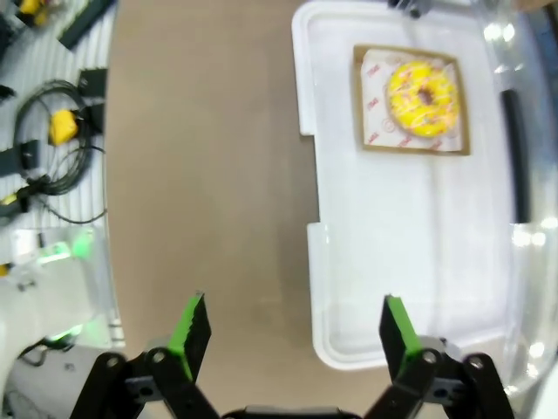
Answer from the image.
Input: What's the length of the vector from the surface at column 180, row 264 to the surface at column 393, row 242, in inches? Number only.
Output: 10.5
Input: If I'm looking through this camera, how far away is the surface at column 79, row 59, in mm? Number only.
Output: 506
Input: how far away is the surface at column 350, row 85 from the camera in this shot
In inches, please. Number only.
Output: 14.1
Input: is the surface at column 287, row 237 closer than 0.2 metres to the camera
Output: no
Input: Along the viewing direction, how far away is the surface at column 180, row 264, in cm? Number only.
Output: 38.6
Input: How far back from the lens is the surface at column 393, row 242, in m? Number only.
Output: 0.370
